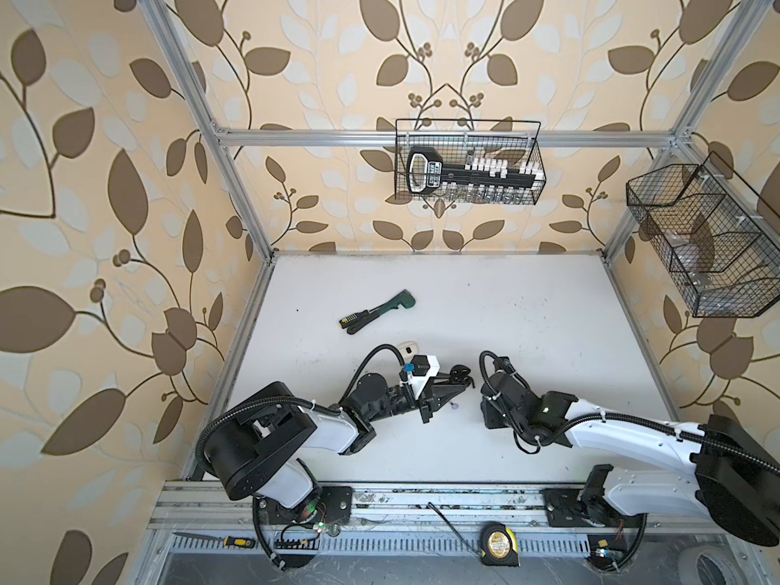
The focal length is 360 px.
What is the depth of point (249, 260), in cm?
117.1
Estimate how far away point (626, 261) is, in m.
1.186
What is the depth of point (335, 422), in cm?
58.3
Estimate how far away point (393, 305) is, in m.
1.077
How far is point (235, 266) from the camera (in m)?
1.070
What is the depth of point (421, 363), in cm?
66.0
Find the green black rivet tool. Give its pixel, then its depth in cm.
(405, 300), 108.6 cm
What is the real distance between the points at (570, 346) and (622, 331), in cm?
17.3
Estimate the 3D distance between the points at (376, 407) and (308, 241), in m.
0.756
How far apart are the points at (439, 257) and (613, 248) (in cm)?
58.6
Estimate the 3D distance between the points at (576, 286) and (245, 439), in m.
1.013
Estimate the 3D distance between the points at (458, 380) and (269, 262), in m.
0.828
